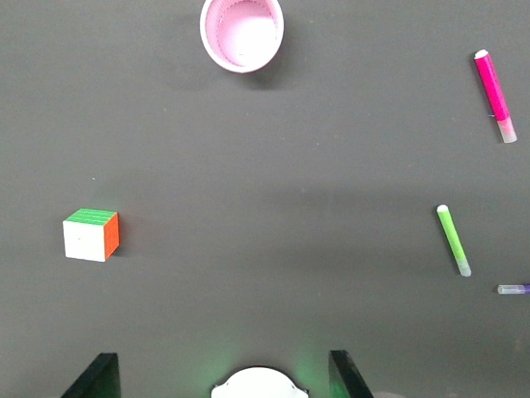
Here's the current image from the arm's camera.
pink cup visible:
YES
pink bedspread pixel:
pink bedspread not visible
